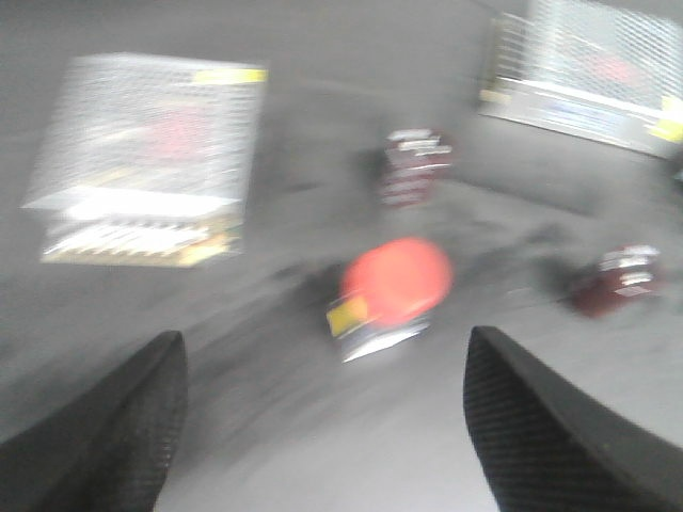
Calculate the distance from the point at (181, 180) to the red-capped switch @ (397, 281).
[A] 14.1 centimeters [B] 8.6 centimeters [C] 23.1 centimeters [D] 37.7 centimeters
[A] 14.1 centimeters
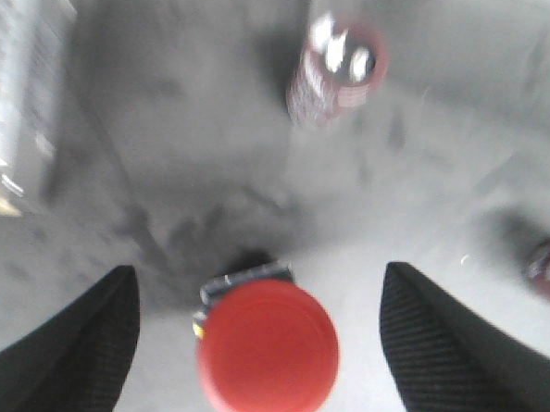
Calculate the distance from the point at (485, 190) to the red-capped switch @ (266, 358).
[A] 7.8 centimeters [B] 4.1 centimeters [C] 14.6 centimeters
[C] 14.6 centimeters
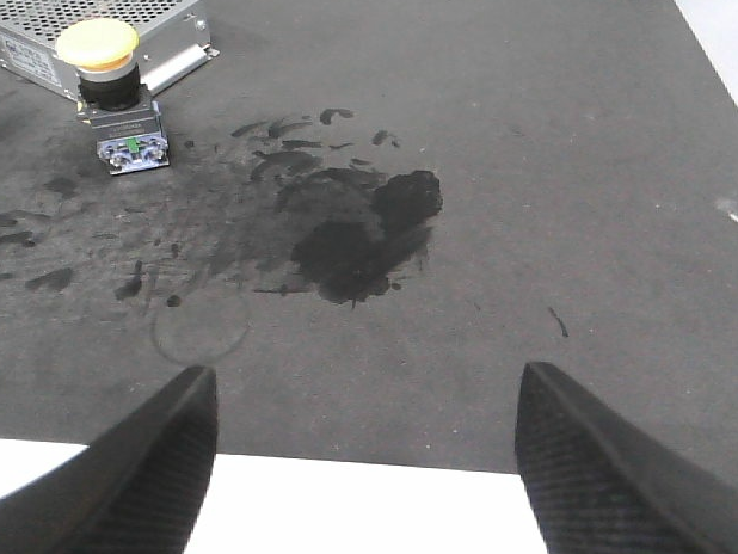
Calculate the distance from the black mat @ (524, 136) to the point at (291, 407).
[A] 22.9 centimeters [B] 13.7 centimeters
[A] 22.9 centimeters
